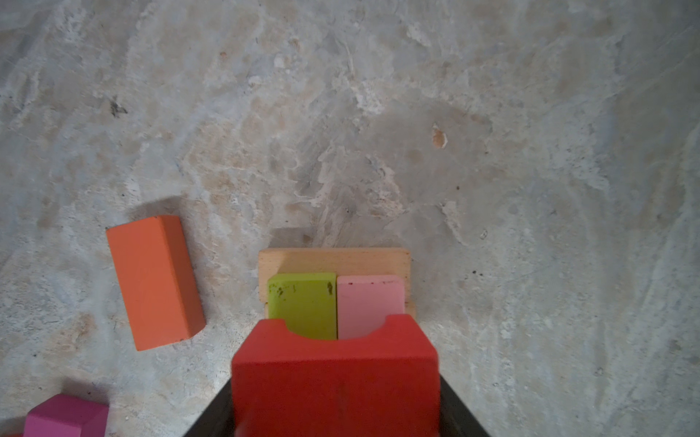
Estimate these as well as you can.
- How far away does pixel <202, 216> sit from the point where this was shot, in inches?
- 5.3in
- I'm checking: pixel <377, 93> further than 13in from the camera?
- No
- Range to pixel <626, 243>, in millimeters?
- 132mm
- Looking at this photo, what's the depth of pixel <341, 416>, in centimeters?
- 6.9cm
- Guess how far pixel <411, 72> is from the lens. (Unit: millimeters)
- 130mm
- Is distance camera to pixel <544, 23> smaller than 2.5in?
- No
